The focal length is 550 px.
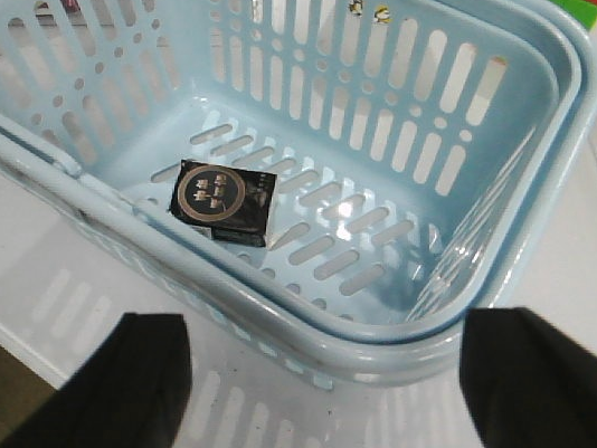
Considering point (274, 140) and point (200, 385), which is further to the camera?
point (274, 140)

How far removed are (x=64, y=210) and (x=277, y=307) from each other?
103 mm

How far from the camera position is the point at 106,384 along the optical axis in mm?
89

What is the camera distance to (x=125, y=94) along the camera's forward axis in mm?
417

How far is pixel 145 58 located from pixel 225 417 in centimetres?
27.3

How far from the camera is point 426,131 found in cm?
37.7

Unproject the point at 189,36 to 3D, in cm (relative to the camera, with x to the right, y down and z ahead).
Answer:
(-8.6, -14.8, 43.2)

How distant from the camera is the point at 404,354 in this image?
0.19 metres

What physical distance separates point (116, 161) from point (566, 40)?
0.33 meters

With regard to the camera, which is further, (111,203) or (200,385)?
(200,385)

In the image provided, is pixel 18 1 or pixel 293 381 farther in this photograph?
pixel 293 381

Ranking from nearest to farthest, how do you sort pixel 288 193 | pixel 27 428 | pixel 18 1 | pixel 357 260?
pixel 27 428
pixel 18 1
pixel 357 260
pixel 288 193

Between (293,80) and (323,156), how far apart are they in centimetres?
6.9

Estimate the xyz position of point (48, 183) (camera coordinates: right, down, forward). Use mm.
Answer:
(-99, -16, 223)

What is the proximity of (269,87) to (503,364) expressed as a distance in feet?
1.23

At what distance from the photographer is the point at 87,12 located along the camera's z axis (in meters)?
0.35

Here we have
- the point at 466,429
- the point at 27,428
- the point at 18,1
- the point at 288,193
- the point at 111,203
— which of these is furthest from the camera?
the point at 288,193

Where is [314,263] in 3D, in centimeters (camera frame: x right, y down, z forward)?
(1.2, 2.9, 40.6)

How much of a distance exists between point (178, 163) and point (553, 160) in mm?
299

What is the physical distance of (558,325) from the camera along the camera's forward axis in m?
0.39

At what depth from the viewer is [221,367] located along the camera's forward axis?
0.38 metres

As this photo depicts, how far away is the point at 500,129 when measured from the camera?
1.092 feet

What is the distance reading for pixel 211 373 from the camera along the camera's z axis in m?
0.37
